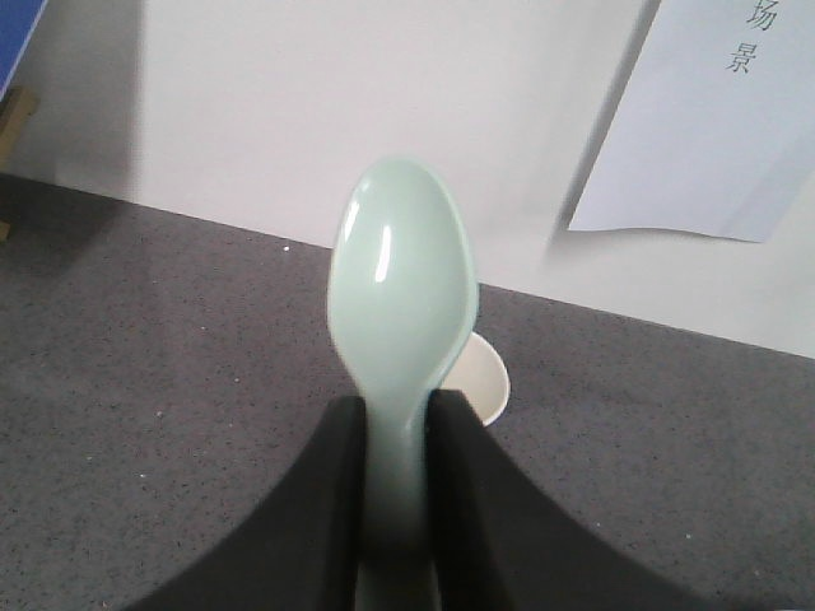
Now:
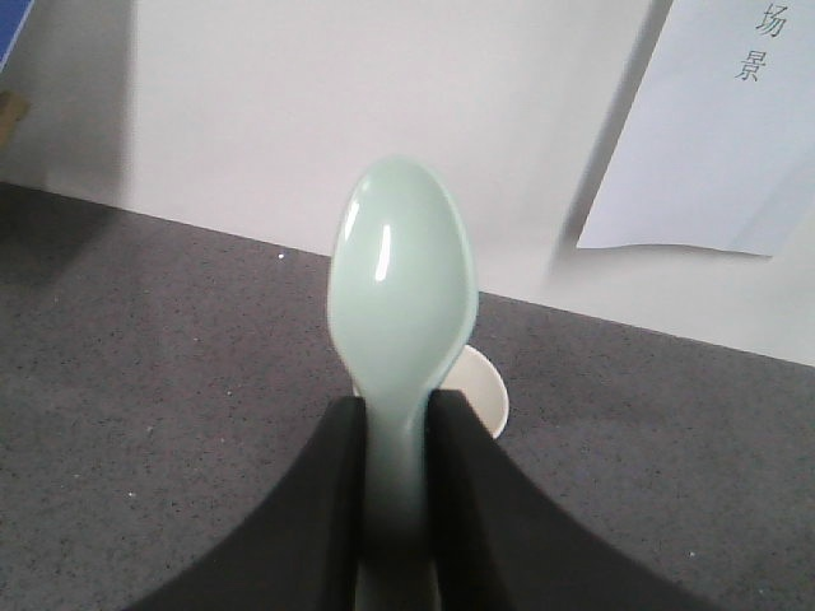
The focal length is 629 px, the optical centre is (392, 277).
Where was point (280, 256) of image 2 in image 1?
[285, 248]
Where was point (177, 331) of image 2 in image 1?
[185, 320]
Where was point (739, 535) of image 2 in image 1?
[734, 518]
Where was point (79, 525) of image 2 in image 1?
[92, 504]
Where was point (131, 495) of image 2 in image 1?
[143, 477]
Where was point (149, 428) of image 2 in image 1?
[159, 413]
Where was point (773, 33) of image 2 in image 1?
[764, 27]
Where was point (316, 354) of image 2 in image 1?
[321, 343]
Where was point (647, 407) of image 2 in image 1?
[645, 396]
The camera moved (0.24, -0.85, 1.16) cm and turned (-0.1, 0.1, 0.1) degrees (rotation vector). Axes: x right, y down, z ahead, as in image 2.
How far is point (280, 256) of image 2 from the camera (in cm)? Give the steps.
Match in image 1: (285, 248)
Lens distortion: small
Corrected for the turn = (285, 248) rotated by (0.1, -0.1, -0.1) degrees = (284, 247)
Disparity in y = 247 - 256 = -9 px, too small to triangulate
Depth by eye ≈ 64.8 cm
